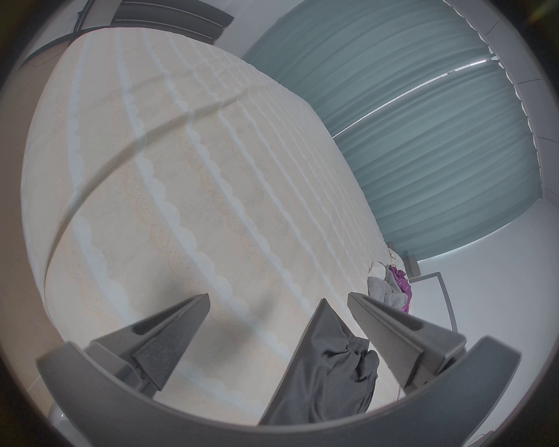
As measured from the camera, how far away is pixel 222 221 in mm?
164

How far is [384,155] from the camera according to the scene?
3.805 ft

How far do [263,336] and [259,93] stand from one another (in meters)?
0.58

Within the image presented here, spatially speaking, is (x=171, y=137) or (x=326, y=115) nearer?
(x=171, y=137)

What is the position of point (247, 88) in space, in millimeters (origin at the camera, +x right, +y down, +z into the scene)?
(-84, -361, 314)

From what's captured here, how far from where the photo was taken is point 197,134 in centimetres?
17.4

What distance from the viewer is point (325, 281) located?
0.27m

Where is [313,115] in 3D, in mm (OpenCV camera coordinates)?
(252, -789, 938)

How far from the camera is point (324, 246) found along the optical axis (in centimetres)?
31.1

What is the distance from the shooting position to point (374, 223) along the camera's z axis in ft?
3.29

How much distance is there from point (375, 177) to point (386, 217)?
452 mm

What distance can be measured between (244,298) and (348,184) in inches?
31.03

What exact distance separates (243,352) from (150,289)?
0.11 meters

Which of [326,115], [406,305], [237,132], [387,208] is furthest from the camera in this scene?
[387,208]

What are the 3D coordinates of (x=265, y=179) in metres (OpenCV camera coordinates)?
(-0.023, -0.073, 0.244)

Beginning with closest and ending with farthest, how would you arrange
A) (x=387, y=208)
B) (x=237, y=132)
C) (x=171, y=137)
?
(x=171, y=137), (x=237, y=132), (x=387, y=208)

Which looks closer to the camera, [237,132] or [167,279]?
[167,279]

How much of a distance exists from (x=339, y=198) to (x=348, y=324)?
1.287 feet

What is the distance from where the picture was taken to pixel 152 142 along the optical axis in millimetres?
124

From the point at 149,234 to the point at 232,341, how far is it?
0.12 metres

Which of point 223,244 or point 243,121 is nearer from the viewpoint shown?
point 223,244

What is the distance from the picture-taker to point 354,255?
432 millimetres

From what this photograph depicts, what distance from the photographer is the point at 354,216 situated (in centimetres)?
60.2
